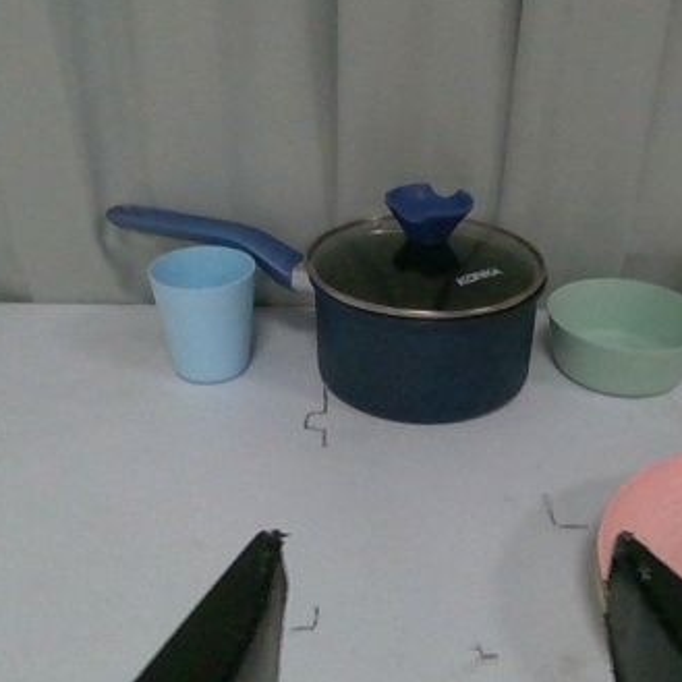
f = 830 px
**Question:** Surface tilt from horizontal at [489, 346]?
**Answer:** About 85 degrees

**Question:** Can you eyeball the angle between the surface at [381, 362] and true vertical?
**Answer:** About 5 degrees

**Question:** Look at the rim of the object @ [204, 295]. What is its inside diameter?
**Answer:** About 7 cm

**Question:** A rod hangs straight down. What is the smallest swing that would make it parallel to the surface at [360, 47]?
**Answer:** About 5 degrees

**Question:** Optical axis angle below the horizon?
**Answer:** About 30 degrees

